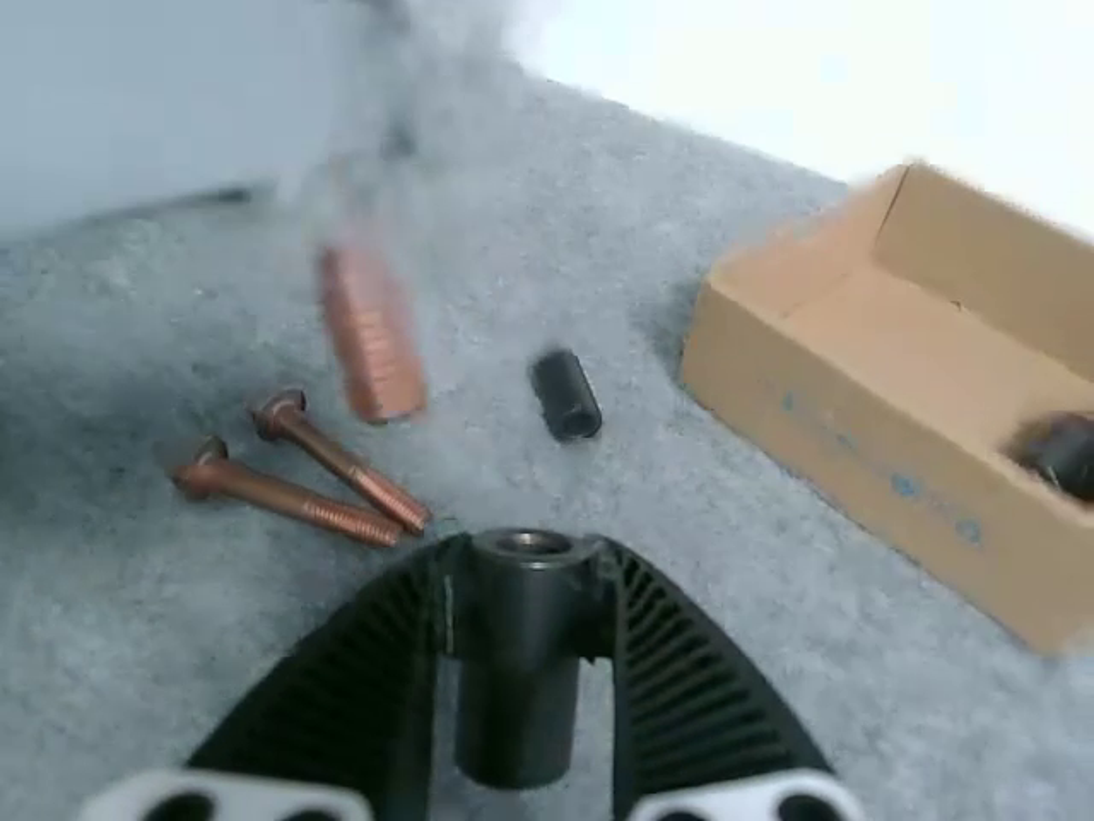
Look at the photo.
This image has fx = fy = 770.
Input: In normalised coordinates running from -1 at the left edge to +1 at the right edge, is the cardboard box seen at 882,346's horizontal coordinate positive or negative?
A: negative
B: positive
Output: B
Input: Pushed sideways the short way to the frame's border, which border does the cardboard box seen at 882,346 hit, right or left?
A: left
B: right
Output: B
